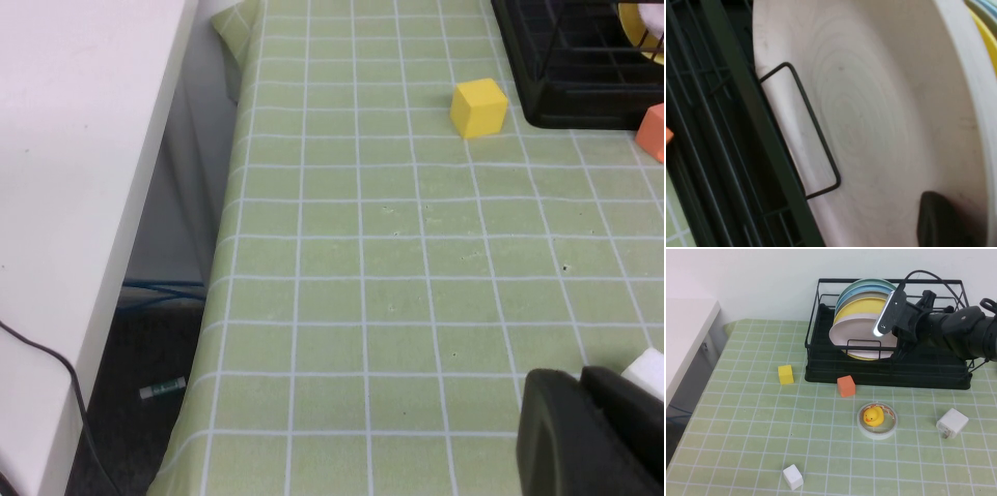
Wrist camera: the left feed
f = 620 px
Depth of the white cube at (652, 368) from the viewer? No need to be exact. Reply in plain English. 38cm.
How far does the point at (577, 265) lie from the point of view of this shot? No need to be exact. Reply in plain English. The point at (577, 265) sits about 48cm away.
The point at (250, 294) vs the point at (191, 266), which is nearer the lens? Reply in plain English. The nearer one is the point at (250, 294).
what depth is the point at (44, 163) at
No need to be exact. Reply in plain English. 51cm from the camera.
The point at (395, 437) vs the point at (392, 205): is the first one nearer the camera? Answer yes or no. yes
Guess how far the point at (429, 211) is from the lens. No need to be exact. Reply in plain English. Roughly 52cm.
